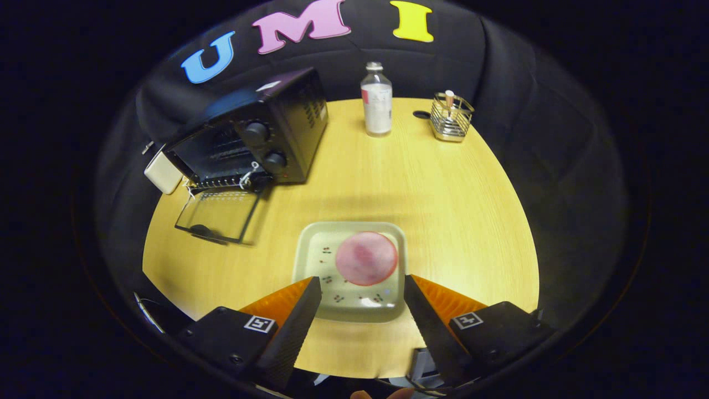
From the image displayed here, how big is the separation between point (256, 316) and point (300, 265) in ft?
0.560

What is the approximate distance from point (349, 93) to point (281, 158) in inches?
21.59

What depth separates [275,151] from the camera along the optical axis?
236mm

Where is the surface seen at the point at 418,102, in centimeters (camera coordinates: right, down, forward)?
(18.7, -38.3, 46.7)

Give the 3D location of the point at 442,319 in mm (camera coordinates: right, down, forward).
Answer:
(44, 69, 71)

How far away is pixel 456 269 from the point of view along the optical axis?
0.684 ft

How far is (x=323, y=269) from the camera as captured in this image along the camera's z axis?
0.769 ft

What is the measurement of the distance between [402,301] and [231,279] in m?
0.282

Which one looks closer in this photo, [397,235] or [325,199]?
[397,235]

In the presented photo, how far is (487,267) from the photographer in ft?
0.651

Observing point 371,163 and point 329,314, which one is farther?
point 371,163

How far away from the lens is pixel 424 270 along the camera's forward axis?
21.7 cm

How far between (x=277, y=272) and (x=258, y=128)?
23.5 centimetres

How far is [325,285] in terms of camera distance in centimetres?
22.1

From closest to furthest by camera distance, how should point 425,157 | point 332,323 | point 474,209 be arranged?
point 332,323, point 474,209, point 425,157

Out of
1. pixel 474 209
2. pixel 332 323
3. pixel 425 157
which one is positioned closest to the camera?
pixel 332 323

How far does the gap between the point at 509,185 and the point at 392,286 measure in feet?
1.008

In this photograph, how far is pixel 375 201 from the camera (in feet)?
0.932

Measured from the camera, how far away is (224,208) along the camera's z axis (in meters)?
0.317

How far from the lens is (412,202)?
0.275 meters

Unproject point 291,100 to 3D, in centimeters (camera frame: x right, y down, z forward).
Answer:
(-9.9, -17.6, 20.5)

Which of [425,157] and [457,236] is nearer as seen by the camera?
[457,236]

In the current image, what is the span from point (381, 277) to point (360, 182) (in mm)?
180
